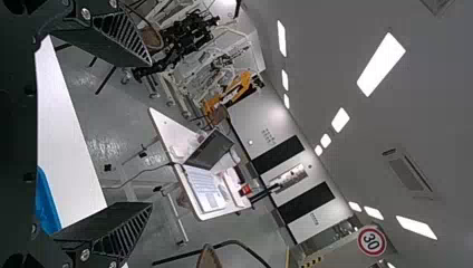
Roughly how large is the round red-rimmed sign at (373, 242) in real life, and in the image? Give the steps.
Actual size ≈ 50.3 cm
Opposite edges: (360, 230), (383, 252)
Size in pixels = √((383 − 360)² + (252 − 230)²) = 32 px
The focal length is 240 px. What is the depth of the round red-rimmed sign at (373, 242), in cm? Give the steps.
Distance = focal length × actual size ÷ size in pixels = 240 × 50.3 ÷ 32 = 377.2 cm
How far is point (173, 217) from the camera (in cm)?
222.5
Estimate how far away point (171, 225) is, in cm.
215.3
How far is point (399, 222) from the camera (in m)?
4.913
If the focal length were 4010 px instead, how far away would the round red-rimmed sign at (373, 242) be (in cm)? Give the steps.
Distance = focal length × actual size ÷ size in pixels = 4010 × 50.3 ÷ 32 = 6303.2 cm
